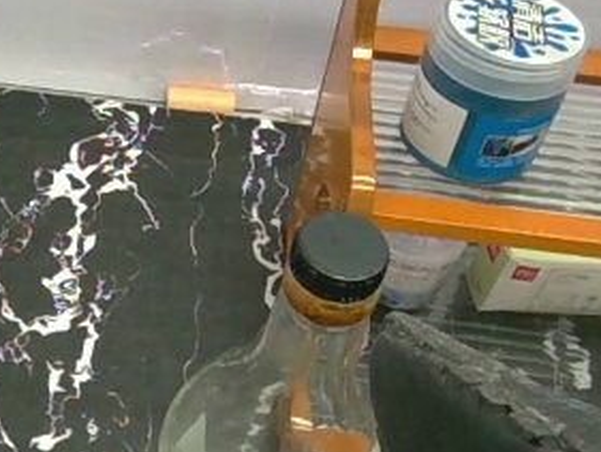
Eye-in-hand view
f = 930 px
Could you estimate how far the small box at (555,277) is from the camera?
It's roughly 55.6 centimetres from the lens.
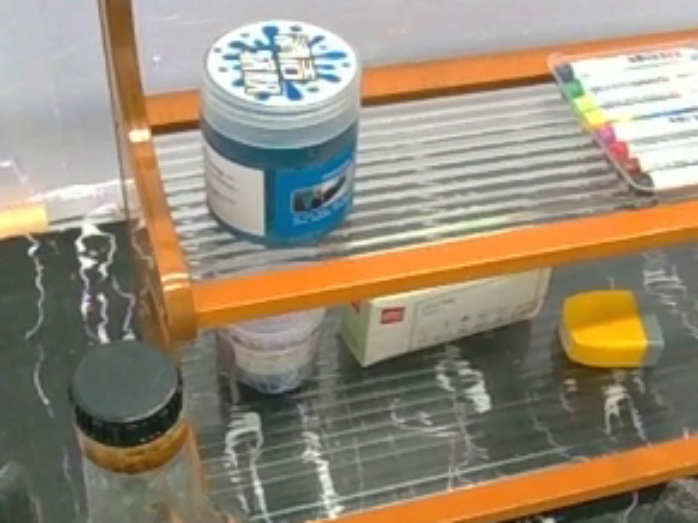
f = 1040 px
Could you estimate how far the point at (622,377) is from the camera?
It's roughly 60.0 centimetres from the lens.
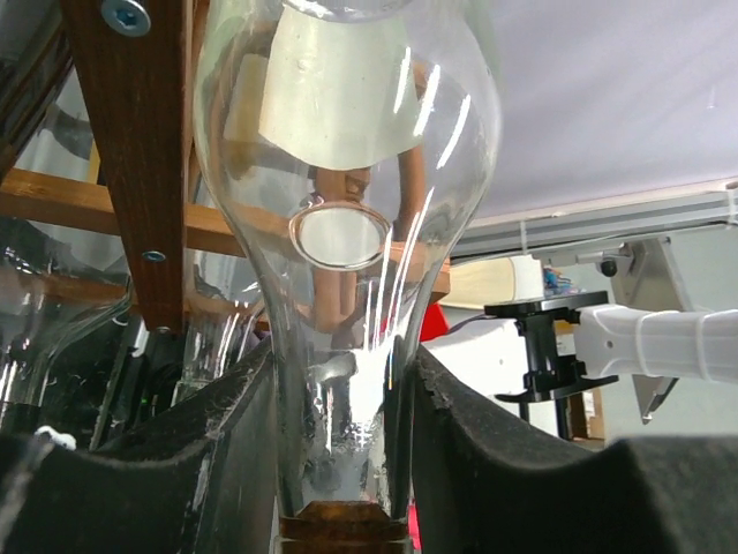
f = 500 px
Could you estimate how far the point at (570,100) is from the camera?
It's roughly 46.3 centimetres from the lens.
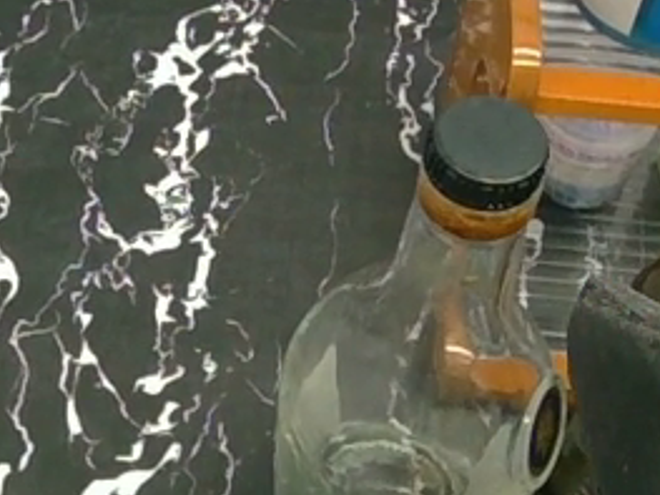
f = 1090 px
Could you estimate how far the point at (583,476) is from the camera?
It's roughly 34.5 centimetres from the lens.
